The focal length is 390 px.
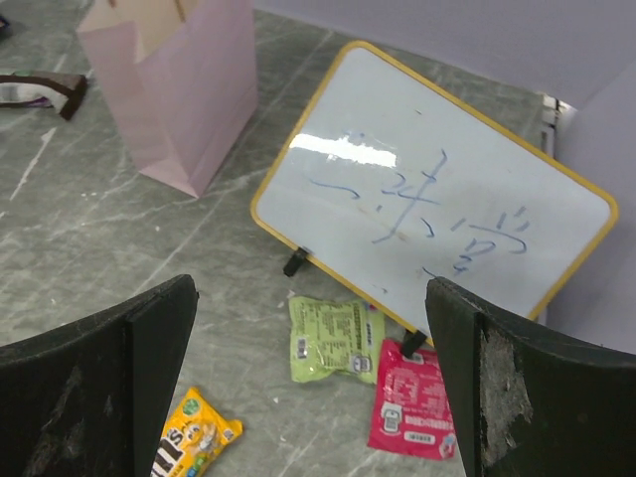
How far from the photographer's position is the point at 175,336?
126 mm

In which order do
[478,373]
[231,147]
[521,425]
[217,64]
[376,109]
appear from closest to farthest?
[521,425], [478,373], [217,64], [376,109], [231,147]

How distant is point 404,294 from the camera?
0.40 m

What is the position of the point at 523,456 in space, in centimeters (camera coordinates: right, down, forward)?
(4.1, 4.6, 8.1)

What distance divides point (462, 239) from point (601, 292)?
18.8 cm

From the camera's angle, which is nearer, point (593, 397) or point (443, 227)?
point (593, 397)

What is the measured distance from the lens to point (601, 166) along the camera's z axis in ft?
1.60

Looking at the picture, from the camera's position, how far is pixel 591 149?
1.696 ft

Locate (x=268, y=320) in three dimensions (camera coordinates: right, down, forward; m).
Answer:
(-0.060, 0.089, 0.412)

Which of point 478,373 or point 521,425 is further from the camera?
point 478,373

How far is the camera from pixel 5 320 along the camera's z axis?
0.38 m

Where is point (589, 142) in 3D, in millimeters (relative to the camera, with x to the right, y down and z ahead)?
(360, -127, 526)

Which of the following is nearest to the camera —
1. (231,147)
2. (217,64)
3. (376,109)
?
(217,64)

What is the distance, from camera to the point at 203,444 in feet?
1.13

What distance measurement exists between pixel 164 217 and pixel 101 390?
38.1 cm

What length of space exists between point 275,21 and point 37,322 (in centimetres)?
48.1

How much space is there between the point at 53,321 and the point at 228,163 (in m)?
0.25

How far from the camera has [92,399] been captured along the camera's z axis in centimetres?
8.0

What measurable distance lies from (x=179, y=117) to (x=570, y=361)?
34.7 cm

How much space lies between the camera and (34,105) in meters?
0.46

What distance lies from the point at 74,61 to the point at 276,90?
26.0cm

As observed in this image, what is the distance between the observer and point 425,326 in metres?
0.40

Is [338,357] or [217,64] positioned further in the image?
[338,357]
